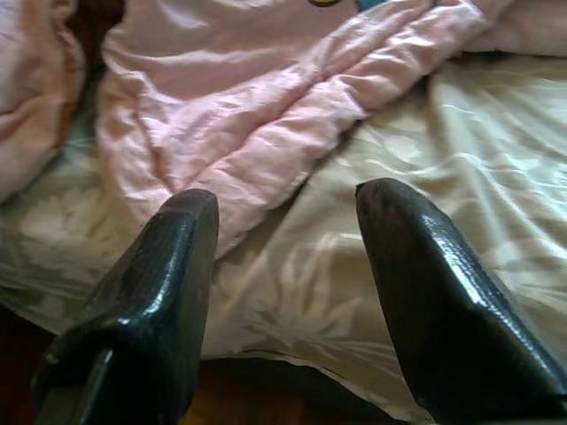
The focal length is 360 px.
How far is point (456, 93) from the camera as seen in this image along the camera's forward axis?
0.307 m

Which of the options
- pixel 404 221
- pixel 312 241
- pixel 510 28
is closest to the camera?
pixel 404 221

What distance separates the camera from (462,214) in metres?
0.236

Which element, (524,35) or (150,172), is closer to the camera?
(150,172)

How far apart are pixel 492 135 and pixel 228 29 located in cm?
23.2

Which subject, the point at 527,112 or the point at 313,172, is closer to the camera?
the point at 313,172

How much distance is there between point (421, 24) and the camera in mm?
297

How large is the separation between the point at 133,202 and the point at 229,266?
76mm

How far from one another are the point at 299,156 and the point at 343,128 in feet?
0.153

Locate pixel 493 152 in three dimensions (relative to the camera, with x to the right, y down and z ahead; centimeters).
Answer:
(16.7, -4.4, 27.3)

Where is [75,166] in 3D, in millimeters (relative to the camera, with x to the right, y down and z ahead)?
(-154, -33, 267)

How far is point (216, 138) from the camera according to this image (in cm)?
25.6

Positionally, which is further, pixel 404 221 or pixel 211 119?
pixel 211 119

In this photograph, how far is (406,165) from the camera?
26.3 cm

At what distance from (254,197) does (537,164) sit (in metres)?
0.221

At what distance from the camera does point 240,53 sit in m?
0.292

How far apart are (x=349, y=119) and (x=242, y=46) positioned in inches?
4.28

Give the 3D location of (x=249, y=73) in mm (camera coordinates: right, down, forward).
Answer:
(-25, -112, 292)

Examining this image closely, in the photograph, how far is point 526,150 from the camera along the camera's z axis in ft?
0.917

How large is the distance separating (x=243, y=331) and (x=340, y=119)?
171mm

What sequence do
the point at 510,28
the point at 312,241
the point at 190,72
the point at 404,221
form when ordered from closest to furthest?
the point at 404,221
the point at 312,241
the point at 190,72
the point at 510,28

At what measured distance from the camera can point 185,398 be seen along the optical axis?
0.220ft

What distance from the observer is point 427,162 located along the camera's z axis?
0.262 meters
